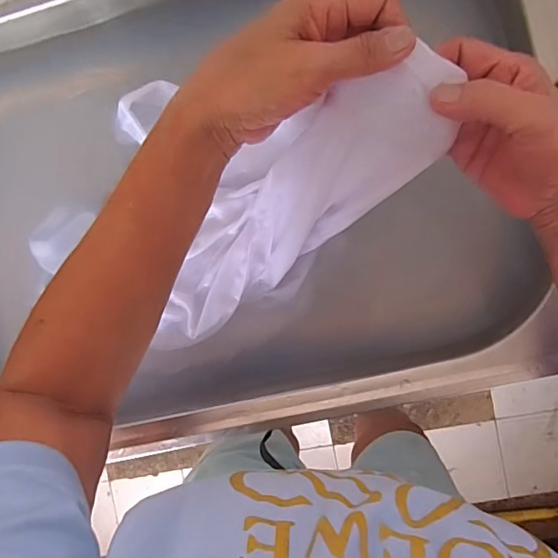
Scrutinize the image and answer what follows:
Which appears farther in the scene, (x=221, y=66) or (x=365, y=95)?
(x=365, y=95)

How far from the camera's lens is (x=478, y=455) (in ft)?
3.930

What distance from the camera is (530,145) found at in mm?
265

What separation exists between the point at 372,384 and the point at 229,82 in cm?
24.9

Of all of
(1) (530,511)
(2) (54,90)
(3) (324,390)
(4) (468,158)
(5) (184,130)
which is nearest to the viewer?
(5) (184,130)

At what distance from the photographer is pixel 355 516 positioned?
0.233m

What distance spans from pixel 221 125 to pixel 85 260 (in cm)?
11.1

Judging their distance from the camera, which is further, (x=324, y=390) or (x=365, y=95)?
(x=324, y=390)

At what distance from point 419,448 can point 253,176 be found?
0.468 metres

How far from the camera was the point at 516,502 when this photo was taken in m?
1.179

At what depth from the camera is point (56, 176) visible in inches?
19.79

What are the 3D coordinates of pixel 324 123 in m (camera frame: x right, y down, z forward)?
(0.028, -0.094, 0.299)

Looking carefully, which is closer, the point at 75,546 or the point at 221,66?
the point at 75,546

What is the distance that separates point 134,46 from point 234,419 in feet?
1.195

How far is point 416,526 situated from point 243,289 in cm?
23.5

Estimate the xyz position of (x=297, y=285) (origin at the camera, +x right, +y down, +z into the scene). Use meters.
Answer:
(0.016, 0.006, 0.425)

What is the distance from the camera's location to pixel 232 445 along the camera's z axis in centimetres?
62.8

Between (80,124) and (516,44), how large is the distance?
0.403 meters

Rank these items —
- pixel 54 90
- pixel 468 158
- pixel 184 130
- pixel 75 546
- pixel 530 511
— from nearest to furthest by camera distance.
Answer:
pixel 75 546, pixel 184 130, pixel 468 158, pixel 54 90, pixel 530 511

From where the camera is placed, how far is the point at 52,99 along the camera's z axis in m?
0.490

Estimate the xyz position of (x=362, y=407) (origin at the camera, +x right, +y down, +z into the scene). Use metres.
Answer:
(0.066, 0.102, 0.383)

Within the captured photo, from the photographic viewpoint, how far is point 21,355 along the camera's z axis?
28.8 cm

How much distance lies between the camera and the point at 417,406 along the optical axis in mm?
1193
